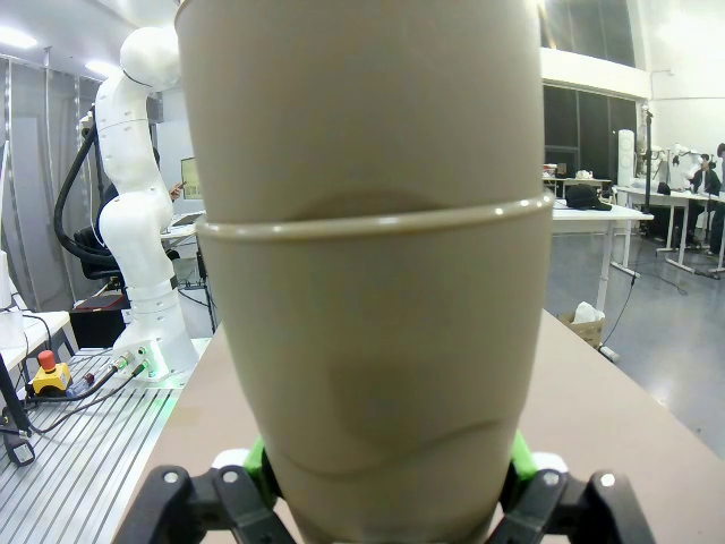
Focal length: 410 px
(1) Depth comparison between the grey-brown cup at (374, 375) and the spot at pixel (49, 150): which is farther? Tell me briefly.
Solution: I think the spot at pixel (49, 150).
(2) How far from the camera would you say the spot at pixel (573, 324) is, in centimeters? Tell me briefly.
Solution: Around 208.6 cm.
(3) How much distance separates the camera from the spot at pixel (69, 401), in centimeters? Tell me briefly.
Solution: Estimated at 68.7 cm.
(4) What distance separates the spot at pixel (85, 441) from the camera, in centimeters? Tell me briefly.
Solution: It's 57.9 cm away.
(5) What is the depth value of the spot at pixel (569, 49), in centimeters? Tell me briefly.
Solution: The depth is 474.8 cm.
